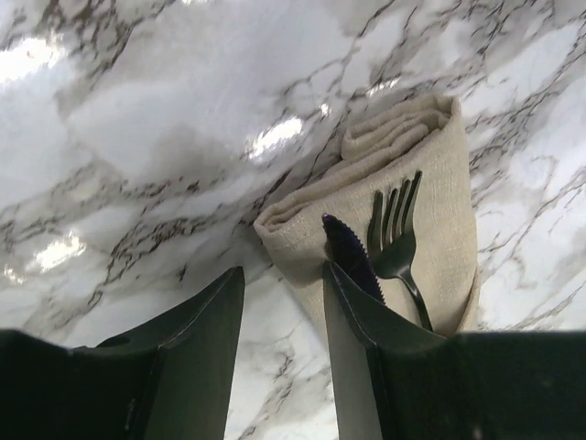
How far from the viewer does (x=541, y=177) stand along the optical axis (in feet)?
0.685

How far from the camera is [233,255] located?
14.8cm

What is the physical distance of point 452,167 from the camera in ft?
0.475

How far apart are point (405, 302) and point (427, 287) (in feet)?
0.045

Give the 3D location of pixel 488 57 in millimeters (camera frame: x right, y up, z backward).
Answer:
(85, 73, -156)

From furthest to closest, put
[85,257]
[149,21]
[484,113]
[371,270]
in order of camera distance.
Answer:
[484,113] → [371,270] → [85,257] → [149,21]

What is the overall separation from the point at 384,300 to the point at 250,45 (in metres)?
0.116

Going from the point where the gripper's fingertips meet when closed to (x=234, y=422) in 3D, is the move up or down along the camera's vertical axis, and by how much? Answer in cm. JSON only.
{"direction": "down", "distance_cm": 8.9}

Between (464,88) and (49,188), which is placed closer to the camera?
(49,188)

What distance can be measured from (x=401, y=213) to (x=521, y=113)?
3.73 inches

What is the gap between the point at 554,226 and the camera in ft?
0.781

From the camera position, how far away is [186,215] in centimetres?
13.3

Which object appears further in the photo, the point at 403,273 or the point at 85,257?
the point at 403,273

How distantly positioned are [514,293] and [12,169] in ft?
0.958

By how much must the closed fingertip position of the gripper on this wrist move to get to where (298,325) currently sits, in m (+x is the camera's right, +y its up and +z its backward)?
(0.008, -0.033, -0.032)

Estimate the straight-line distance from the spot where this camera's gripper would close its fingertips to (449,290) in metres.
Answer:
0.091

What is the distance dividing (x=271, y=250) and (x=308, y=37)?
0.249ft

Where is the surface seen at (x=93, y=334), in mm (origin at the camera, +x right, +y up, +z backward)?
(-78, -43, -138)

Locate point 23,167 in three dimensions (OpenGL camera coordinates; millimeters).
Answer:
(-81, 17, -106)

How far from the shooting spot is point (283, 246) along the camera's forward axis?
0.131 meters

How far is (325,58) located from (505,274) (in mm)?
196

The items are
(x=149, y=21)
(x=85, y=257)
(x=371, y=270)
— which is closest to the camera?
(x=149, y=21)

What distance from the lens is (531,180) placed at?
0.206 metres

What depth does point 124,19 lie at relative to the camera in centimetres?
10.0

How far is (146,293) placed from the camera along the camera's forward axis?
0.140 metres

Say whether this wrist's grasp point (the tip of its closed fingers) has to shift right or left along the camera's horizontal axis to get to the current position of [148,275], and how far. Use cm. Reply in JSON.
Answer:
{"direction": "left", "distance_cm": 5.0}

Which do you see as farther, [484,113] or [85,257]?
[484,113]
